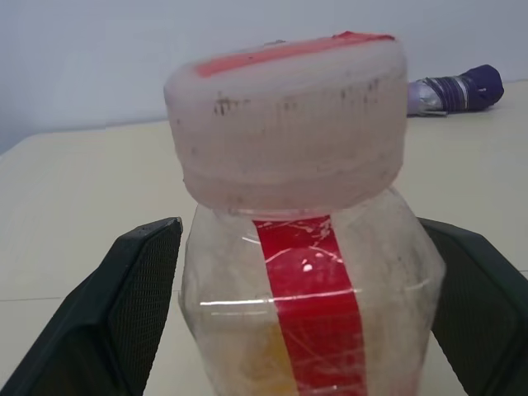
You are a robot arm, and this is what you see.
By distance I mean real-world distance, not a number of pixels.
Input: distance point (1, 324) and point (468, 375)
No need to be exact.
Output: A string stretched from point (1, 324) to point (468, 375) would measure 28 centimetres.
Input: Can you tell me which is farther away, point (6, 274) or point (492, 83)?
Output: Depth comparison of point (6, 274) and point (492, 83): the farther is point (492, 83).
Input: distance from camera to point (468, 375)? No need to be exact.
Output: Along the camera's viewing axis, point (468, 375) is 7 centimetres out.
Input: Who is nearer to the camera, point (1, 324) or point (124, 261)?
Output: Of point (124, 261) and point (1, 324), the one nearer the lens is point (124, 261).
